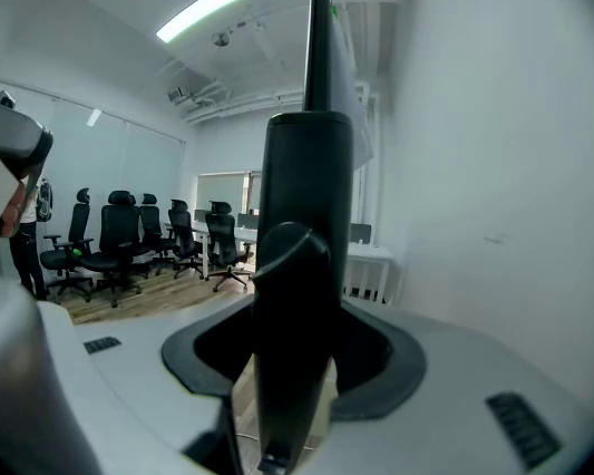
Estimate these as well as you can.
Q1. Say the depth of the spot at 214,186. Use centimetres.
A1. 312.6 centimetres

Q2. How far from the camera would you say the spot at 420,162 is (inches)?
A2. 45.1 inches

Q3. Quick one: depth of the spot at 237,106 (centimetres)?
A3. 223.7 centimetres

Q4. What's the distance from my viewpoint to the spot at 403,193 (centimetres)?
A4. 161.1 centimetres

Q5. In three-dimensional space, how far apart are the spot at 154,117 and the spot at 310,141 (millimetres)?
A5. 3801 millimetres

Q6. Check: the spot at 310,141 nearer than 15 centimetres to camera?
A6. Yes

